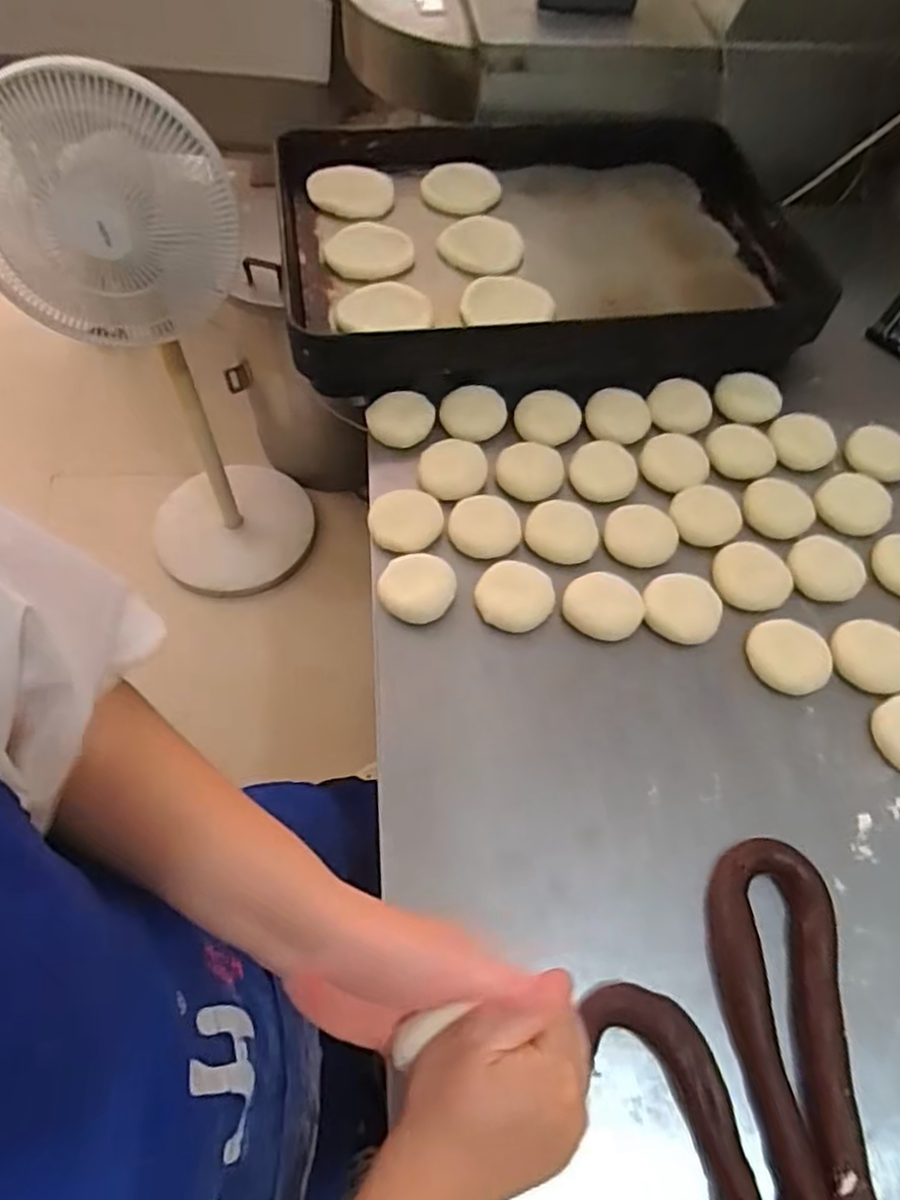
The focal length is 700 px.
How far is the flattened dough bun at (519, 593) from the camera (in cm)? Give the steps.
Edge pixels: (473, 597), (555, 597)
True size: about 7.4 cm
Size in the image = 555 - 473 = 82 px
Distance from the camera = focal length * true size / size in the image = 700 * 7.4 / 82 = 63.2 cm
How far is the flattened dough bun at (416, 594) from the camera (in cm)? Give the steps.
Edge pixels: (376, 589), (457, 589)
True size: about 7.3 cm
Size in the image = 457 - 376 = 81 px
Distance from the camera = focal length * true size / size in the image = 700 * 7.3 / 81 = 63.1 cm
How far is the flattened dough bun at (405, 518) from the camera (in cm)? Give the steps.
Edge pixels: (367, 521), (444, 521)
True size: about 7.3 cm
Size in the image = 444 - 367 = 77 px
Distance from the camera = focal length * true size / size in the image = 700 * 7.3 / 77 = 66.4 cm
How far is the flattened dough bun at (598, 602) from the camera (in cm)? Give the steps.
Edge pixels: (561, 607), (644, 607)
True size: about 7.5 cm
Size in the image = 644 - 561 = 83 px
Distance from the camera = focal length * true size / size in the image = 700 * 7.5 / 83 = 63.3 cm
